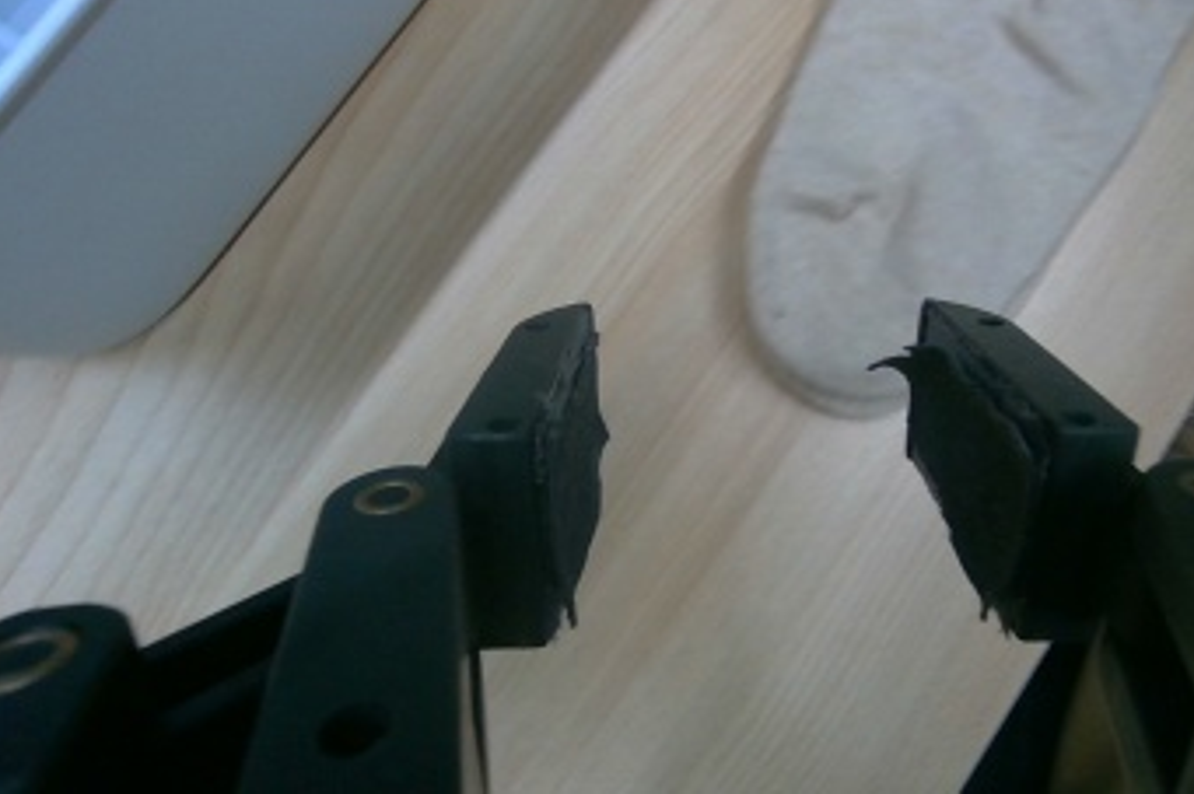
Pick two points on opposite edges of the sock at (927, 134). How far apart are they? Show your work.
True size: about 8.3 cm
Endpoints: (799, 70), (1081, 211)
Size in the image = sqrt((1081 - 799)^2 + (211 - 70)^2) = 315 px
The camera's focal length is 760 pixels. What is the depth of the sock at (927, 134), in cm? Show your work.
Distance from the camera = focal length * true size / size in the image = 760 * 8.3 / 315 = 20.0 cm
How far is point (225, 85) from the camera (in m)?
0.14
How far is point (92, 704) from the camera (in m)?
0.05
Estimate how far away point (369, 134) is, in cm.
18.3
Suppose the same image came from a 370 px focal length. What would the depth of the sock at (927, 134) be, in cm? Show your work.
Distance from the camera = focal length * true size / size in the image = 370 * 8.3 / 315 = 9.7 cm
